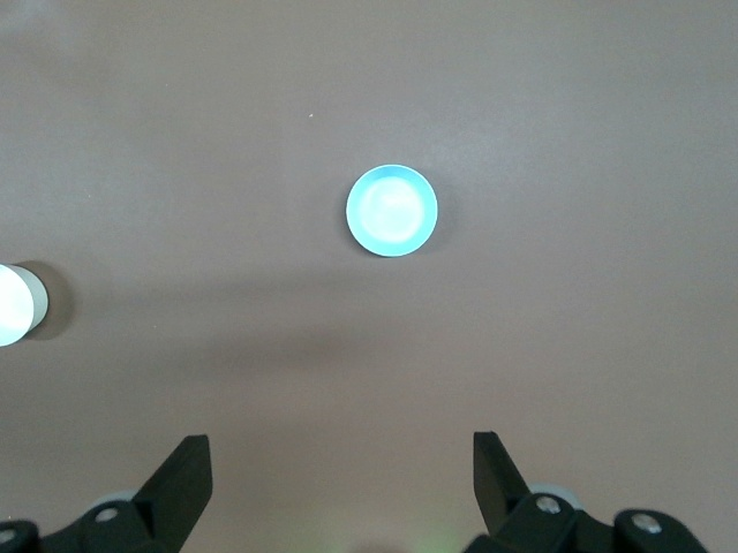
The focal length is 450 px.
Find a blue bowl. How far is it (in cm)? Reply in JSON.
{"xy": [392, 210], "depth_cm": 62.7}
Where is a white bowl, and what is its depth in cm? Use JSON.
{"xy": [14, 303], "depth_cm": 60.5}
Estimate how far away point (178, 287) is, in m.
0.659
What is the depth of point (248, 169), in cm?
63.0
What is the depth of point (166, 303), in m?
0.664
